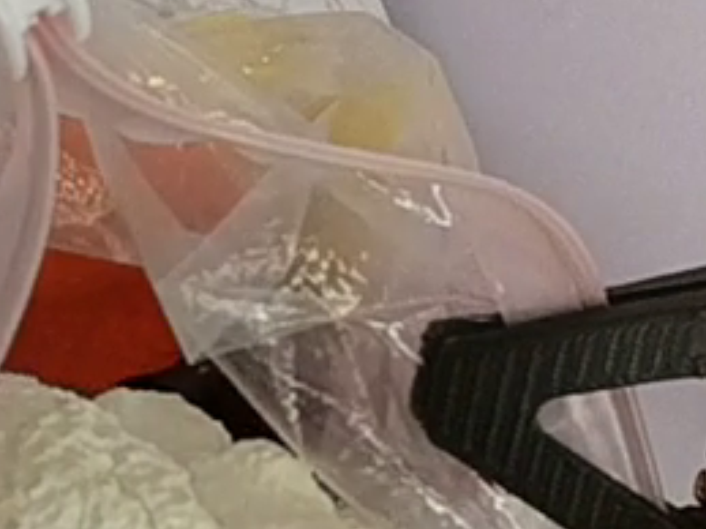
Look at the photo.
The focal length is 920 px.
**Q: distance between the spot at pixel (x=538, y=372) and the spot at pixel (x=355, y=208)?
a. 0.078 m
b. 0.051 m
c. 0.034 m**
c

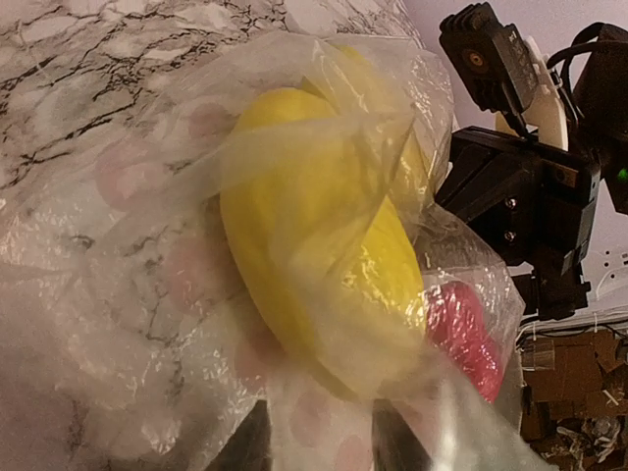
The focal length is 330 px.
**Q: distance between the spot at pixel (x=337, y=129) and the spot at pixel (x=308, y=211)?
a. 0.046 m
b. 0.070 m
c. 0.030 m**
c

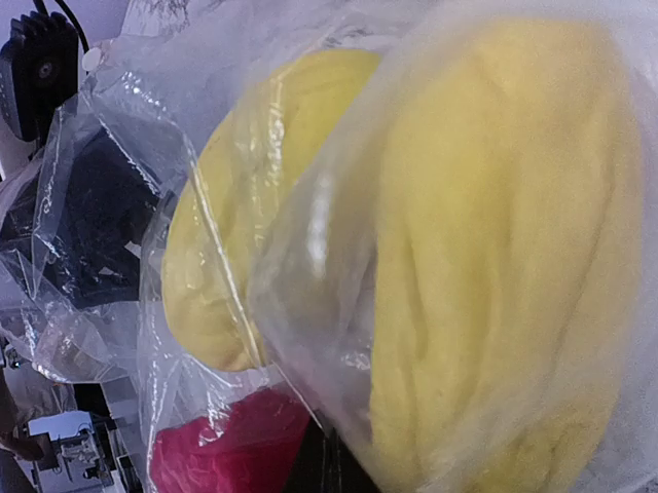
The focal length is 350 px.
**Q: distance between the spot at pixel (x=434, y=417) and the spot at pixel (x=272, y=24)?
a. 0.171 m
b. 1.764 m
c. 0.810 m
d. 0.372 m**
a

